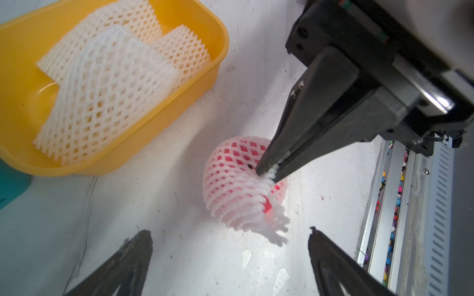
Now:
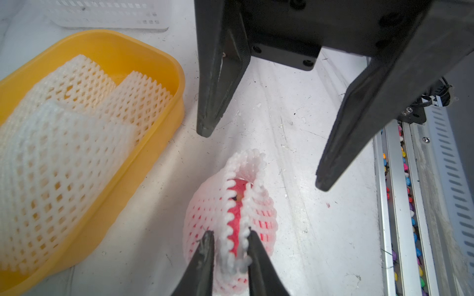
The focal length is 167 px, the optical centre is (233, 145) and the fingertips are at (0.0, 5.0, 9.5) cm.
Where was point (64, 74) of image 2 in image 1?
[124, 8]
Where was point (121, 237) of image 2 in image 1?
[140, 166]
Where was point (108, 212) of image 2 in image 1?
[139, 139]
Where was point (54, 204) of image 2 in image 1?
[104, 113]
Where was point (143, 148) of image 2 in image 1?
[179, 95]
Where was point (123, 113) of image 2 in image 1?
[167, 59]
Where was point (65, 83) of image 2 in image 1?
[123, 16]
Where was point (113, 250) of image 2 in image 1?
[131, 175]
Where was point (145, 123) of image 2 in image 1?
[183, 75]
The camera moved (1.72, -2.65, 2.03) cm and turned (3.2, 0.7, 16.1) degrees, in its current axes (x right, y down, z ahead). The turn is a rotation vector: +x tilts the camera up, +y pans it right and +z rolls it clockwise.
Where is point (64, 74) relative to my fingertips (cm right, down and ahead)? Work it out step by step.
In image 1: (124, 8)
Lens distortion: small, but non-square pixels can throw off triangulation
Depth by eye ≈ 18.2 cm
Right of the camera ≈ -18.5 cm
Down from the camera ≈ -7.3 cm
From the fingertips = (right, down, depth) - fingertips = (-18.5, -7.3, 18.2) - (0.0, 5.0, 9.5) = (-18.5, -12.3, 8.7) cm
Between the fingers? no
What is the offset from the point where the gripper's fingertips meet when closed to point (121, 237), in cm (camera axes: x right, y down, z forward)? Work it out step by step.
In image 1: (140, 166)
Lens distortion: small, but non-square pixels can throw off triangulation
Depth by eye ≈ 17.9 cm
Right of the camera ≈ -12.1 cm
Down from the camera ≈ 9.2 cm
From the fingertips = (right, down, depth) - fingertips = (-12.1, 9.2, 17.9) - (0.0, 5.0, 9.5) = (-12.1, 4.2, 8.4) cm
Between the fingers? no
